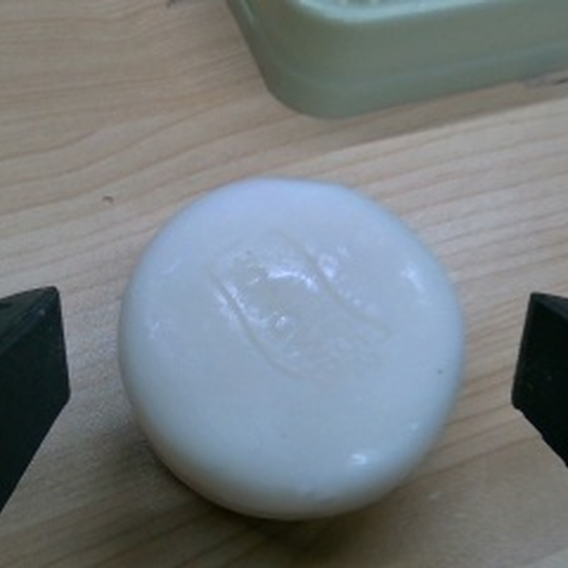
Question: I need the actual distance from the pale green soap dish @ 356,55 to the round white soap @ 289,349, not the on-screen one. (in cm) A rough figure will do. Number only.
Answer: 10

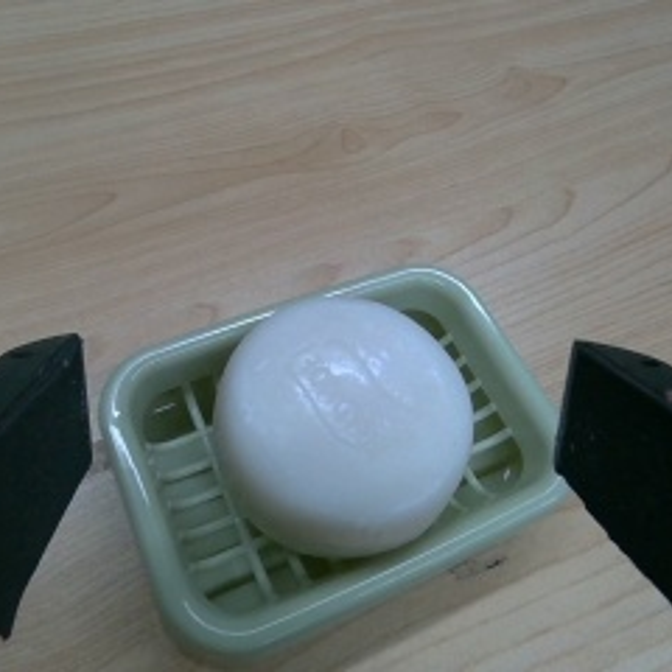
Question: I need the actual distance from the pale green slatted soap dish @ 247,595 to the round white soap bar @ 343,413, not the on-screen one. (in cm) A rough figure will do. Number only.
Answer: 5

